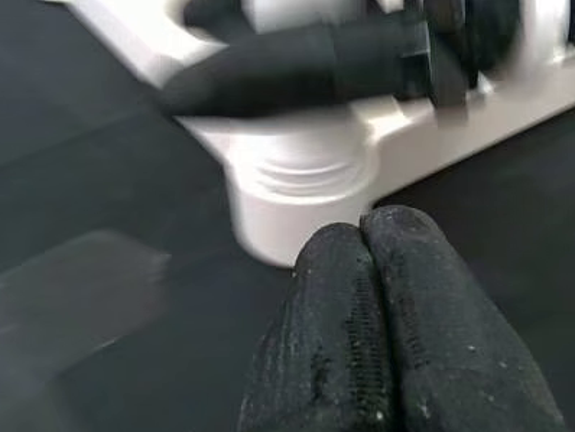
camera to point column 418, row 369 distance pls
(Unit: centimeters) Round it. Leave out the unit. 6
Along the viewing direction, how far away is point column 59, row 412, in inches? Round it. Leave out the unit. 7
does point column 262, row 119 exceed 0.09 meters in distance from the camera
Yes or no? yes
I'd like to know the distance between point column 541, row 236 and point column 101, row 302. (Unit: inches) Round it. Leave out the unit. 6
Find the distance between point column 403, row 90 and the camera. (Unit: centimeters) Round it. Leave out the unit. 14
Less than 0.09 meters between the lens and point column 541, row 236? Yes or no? no
